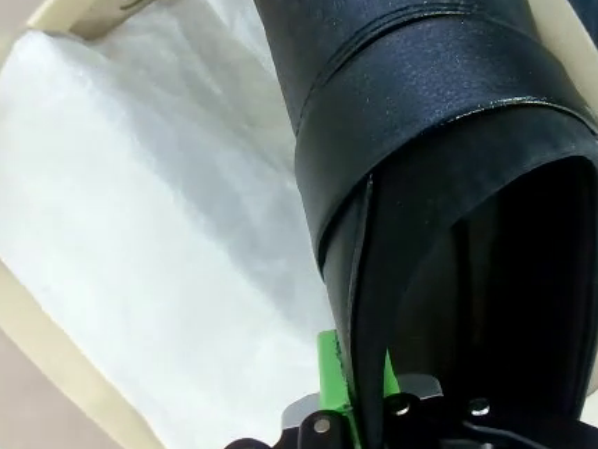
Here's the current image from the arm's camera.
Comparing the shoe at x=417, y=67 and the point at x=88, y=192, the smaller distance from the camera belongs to the shoe at x=417, y=67.
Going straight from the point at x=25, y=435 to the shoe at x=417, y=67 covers 0.503 m.
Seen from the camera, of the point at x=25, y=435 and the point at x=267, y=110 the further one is the point at x=25, y=435.
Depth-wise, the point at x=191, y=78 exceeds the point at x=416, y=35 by 0.195 m.
